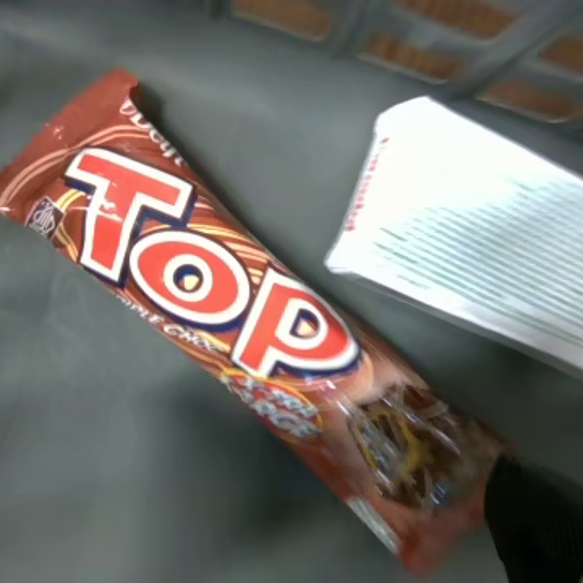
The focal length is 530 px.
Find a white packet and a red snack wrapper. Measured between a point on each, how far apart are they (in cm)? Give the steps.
White packet: at (502, 242), depth ~ 14.6 cm
Red snack wrapper: at (99, 187), depth ~ 13.7 cm
Difference across the image ~ 11.1 cm
Depth difference = 14.6 - 13.7 = 0.9 cm
Total distance = sqrt(difference across the image**2 + depth difference**2) = sqrt(11.1**2 + 0.9**2) = 11.1 cm
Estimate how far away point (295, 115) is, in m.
0.157
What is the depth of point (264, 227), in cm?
16.1
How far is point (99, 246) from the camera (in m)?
0.138
